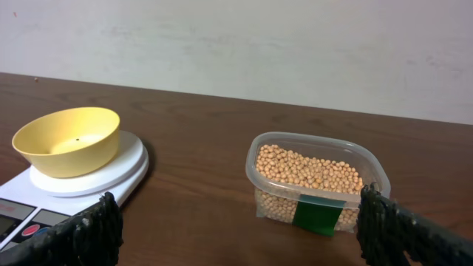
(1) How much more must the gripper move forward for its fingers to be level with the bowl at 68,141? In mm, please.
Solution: Looks like 226 mm.
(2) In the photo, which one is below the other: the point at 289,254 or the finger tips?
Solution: In the photo, the point at 289,254 is below the finger tips.
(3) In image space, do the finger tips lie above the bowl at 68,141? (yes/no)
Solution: No.
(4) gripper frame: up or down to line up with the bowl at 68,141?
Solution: Move the gripper down.
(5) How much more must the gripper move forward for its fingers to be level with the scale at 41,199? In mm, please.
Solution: Looks like 148 mm.
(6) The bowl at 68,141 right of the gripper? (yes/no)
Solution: no
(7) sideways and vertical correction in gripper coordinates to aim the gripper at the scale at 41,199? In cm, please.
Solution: You'd move 22.8 cm left and 11.7 cm down.
